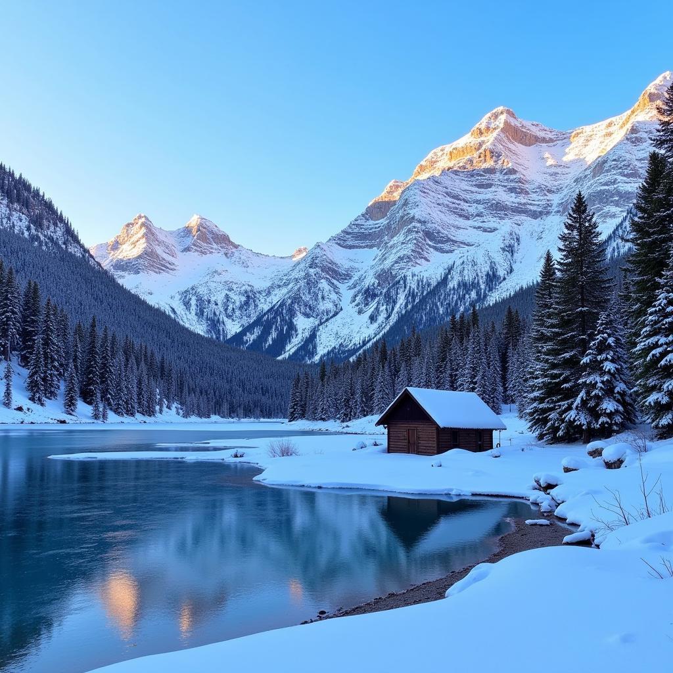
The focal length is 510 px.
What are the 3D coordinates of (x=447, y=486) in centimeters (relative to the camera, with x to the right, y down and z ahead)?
(629, 853, 2894)

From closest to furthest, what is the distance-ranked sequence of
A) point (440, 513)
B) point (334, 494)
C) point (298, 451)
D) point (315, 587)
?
point (315, 587)
point (440, 513)
point (334, 494)
point (298, 451)

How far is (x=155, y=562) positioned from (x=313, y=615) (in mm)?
6486

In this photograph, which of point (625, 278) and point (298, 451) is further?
point (298, 451)

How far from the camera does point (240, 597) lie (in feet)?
40.8

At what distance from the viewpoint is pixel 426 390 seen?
149 feet

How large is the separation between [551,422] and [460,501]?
1546cm

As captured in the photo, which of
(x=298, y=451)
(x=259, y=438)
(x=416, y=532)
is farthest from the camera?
(x=259, y=438)

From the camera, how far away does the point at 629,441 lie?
30.8 m

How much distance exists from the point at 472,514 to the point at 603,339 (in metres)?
20.2

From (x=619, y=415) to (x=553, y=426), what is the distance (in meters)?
4.96

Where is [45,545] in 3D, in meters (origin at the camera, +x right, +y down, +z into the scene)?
(-9.81, 7.04, 17.19)

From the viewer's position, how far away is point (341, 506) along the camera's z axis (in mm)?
24906

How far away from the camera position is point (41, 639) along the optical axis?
33.2ft

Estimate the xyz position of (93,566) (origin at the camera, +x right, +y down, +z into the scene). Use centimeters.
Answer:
(-706, 670, 1482)

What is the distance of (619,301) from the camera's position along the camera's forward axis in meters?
47.2

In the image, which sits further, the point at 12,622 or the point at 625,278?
the point at 625,278

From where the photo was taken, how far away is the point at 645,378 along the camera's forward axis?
28.8 meters

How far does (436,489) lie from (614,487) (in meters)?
10.8

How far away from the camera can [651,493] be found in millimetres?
16703

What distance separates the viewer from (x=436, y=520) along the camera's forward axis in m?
21.7

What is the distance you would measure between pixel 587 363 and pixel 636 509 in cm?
2275
